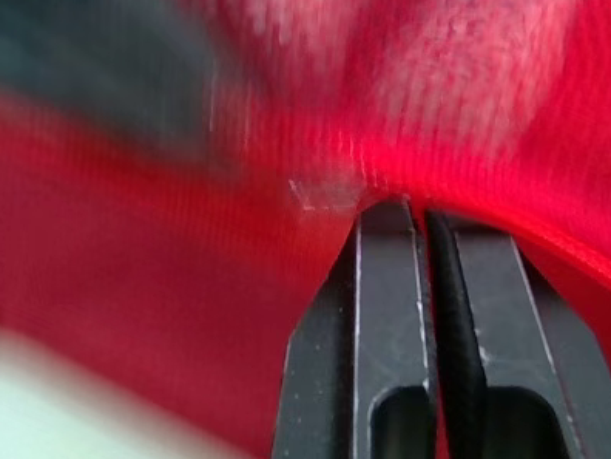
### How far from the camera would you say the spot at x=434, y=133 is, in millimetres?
Looks like 90 mm.

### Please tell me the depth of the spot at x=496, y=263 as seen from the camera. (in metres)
0.070 m from the camera.

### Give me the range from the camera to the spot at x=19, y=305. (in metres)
About 0.115 m from the camera.

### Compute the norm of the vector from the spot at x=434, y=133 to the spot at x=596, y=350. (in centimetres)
Around 4.0 cm, point to point.

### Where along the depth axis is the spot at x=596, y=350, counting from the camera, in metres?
0.063 m.

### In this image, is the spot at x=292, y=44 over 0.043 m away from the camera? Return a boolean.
True

